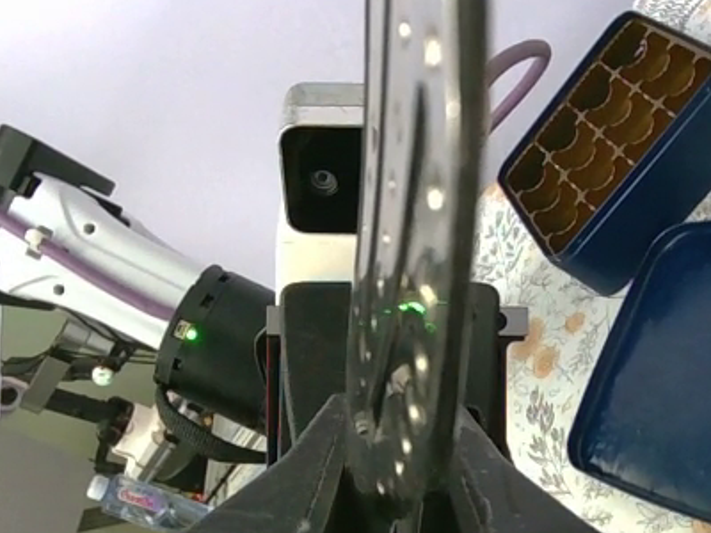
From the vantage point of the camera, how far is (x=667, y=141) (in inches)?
20.06

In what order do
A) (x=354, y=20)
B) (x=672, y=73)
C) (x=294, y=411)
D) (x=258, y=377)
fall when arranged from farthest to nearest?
(x=354, y=20)
(x=672, y=73)
(x=258, y=377)
(x=294, y=411)

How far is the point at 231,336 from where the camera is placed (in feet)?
1.006

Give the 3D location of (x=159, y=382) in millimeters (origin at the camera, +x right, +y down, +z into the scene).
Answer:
(-80, 48, 316)

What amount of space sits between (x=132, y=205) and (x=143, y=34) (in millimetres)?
192

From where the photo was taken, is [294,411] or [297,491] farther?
[294,411]

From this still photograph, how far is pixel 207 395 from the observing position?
0.311 metres

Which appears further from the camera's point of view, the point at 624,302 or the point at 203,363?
the point at 624,302

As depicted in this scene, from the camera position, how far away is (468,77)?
0.204 feet

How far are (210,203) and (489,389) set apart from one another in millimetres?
707

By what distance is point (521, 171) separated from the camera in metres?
0.682

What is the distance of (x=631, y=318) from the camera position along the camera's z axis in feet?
1.744

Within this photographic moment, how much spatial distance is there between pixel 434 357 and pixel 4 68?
846 millimetres

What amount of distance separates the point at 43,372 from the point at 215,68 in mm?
479

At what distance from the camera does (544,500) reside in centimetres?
8.7

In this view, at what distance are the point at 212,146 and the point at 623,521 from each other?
593 mm

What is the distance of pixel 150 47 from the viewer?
80.6cm

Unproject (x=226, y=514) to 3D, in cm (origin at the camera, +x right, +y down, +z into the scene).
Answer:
(-1.4, 2.8, 8.5)

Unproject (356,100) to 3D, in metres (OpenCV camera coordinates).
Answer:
(0.001, -0.048, 0.228)

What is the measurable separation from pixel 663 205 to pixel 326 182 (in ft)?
1.222

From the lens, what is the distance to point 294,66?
0.823 meters

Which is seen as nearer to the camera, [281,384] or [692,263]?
[281,384]

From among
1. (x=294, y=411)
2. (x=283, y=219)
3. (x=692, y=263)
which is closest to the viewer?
(x=294, y=411)
